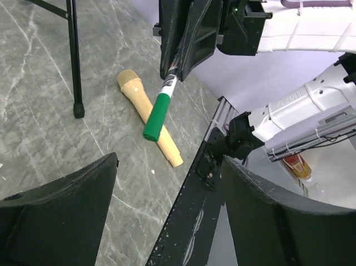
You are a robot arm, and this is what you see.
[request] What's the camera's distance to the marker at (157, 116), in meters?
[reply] 0.15
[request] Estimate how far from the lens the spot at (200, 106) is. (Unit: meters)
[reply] 0.68
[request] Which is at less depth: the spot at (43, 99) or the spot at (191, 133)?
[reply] spot at (43, 99)
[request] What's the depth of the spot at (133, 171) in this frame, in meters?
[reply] 0.41
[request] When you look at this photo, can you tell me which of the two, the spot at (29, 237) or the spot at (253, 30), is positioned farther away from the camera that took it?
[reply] spot at (253, 30)
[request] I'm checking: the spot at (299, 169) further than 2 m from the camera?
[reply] No.
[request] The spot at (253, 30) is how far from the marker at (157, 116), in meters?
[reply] 0.22
